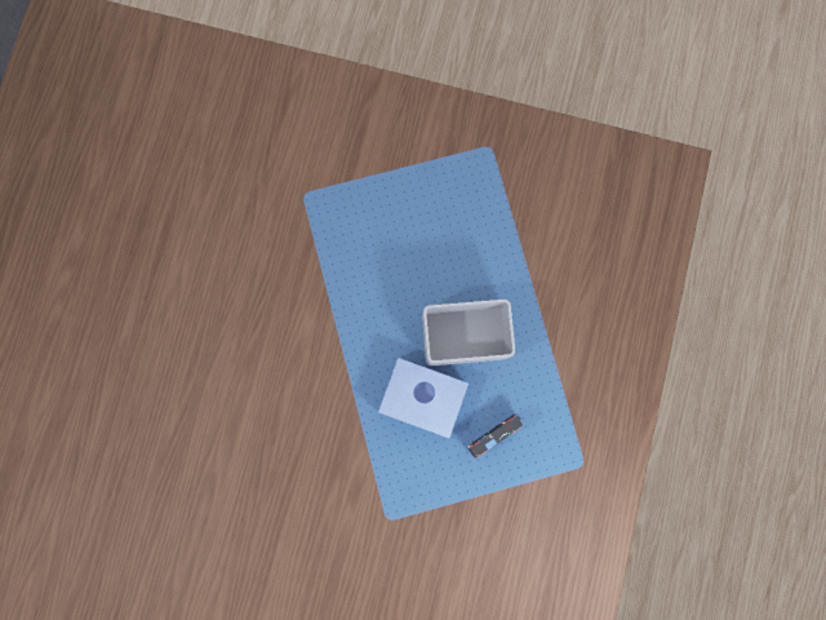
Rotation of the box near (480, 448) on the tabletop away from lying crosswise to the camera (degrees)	34°
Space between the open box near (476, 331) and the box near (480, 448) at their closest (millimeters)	80 mm
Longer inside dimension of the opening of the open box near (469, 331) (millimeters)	114 mm
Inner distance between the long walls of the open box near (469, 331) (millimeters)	73 mm
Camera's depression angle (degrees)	83°
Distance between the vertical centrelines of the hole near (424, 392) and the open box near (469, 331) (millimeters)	104 mm
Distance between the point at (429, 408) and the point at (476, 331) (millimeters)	138 mm
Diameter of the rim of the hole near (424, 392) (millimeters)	31 mm
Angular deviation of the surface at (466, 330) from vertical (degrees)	90°
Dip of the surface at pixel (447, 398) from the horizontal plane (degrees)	0°
